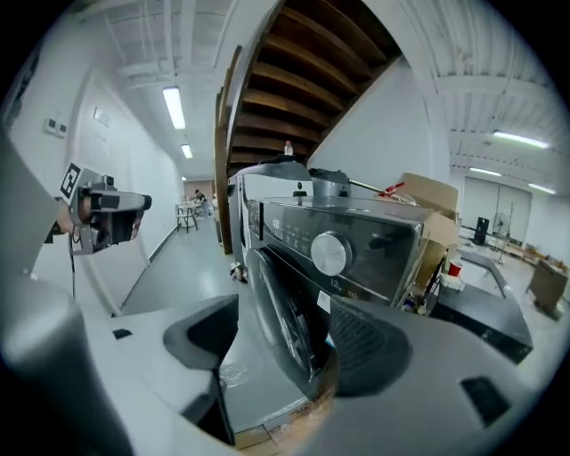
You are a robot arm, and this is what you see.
Find the real distance, not the image one, between the dial @ x=331, y=253 and the spot at x=405, y=252. In cm, please. Format: JSON
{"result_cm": 9.5}
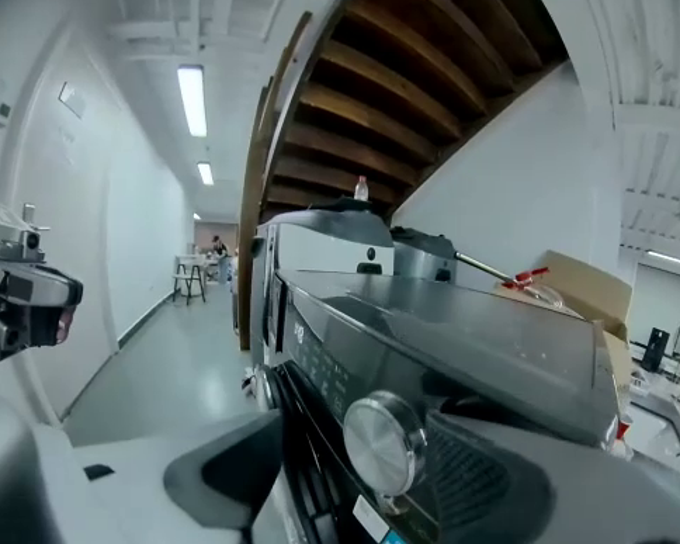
Find the real distance, not the image one, between the dial @ x=384, y=444 and the spot at x=259, y=272. In cm, please. Format: JSON
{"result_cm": 103.6}
